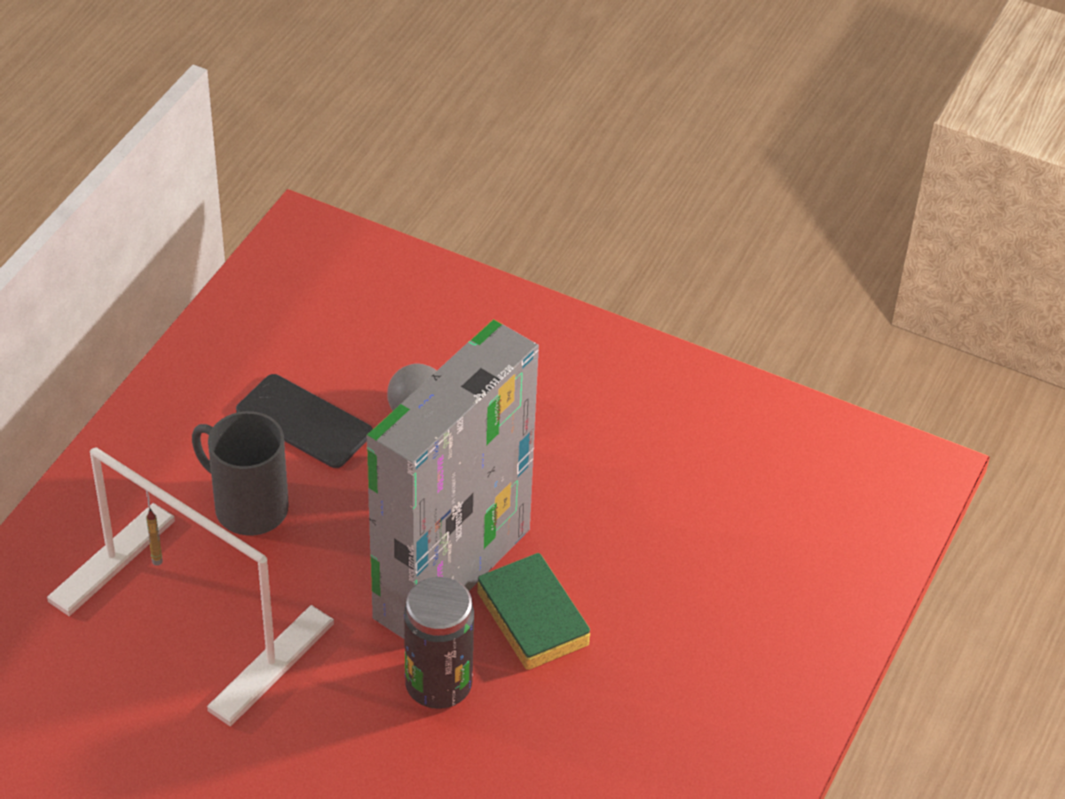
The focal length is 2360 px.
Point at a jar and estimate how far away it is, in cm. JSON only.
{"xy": [438, 643], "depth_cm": 228.4}
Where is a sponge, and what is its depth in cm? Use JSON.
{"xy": [533, 611], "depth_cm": 242.6}
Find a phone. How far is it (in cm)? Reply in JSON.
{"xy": [308, 420], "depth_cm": 261.5}
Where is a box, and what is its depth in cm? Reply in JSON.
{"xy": [453, 470], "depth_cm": 229.2}
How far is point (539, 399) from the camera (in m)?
2.657
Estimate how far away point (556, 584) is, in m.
2.450
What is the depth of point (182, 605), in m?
2.450
